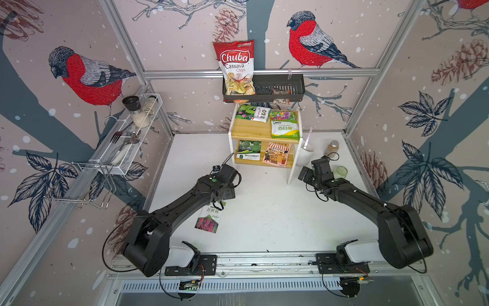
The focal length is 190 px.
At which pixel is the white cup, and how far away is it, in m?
(309, 148), 1.028 m
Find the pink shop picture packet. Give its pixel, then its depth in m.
(277, 154), 0.910 m
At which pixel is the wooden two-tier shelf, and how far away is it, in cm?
(262, 137), 75.5 cm
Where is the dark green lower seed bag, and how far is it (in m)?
(250, 150), 0.929 m
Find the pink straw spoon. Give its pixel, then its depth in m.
(306, 143), 1.035 m
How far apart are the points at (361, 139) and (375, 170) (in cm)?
21.4
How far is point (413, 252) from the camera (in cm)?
42.8
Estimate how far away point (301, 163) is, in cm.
98.4
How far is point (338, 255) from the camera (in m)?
0.676
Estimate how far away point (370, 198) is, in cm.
53.1
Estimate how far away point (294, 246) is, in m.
0.802
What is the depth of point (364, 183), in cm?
99.7
